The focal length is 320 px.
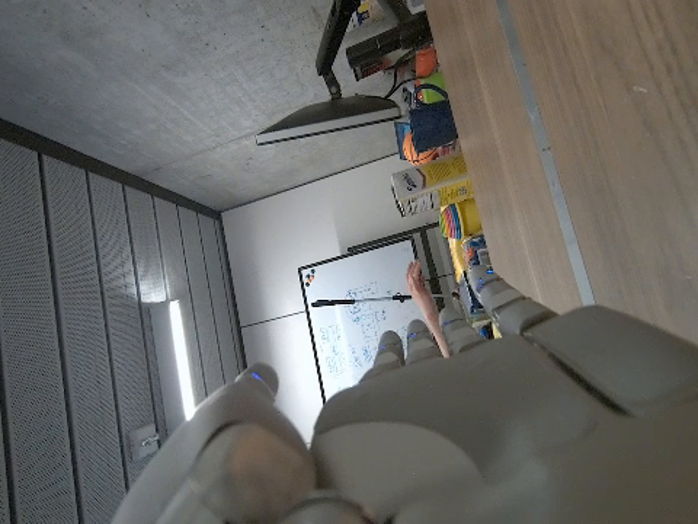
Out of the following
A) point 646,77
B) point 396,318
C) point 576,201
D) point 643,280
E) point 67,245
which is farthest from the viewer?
point 396,318

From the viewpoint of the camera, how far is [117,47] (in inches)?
44.98

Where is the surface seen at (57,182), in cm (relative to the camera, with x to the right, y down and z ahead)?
(-129.0, -32.0, 145.4)

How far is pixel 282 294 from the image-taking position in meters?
2.51

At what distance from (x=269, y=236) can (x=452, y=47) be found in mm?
2268

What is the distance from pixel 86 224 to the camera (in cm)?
153.9

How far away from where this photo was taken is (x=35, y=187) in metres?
1.36

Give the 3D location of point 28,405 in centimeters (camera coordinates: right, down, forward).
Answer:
(-115.1, 47.4, 114.6)

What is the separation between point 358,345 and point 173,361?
1063 millimetres

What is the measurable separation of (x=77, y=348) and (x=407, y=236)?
175.1 centimetres

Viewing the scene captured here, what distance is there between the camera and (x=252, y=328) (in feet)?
8.31

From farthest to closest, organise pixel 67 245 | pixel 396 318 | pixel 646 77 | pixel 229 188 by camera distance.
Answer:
1. pixel 229 188
2. pixel 396 318
3. pixel 67 245
4. pixel 646 77

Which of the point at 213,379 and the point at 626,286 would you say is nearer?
the point at 626,286

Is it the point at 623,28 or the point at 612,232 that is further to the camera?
the point at 612,232

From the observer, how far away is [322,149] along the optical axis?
213.5 cm

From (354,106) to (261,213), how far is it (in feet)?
6.23

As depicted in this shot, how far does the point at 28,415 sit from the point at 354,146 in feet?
6.55

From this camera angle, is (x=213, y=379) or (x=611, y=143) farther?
(x=213, y=379)

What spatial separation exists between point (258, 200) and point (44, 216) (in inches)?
55.57

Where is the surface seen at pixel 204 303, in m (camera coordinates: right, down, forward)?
(-1.001, 0.267, 2.228)

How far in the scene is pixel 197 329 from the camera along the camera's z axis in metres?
2.10

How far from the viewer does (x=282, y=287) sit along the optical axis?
8.266 feet

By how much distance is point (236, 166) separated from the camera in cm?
208.0
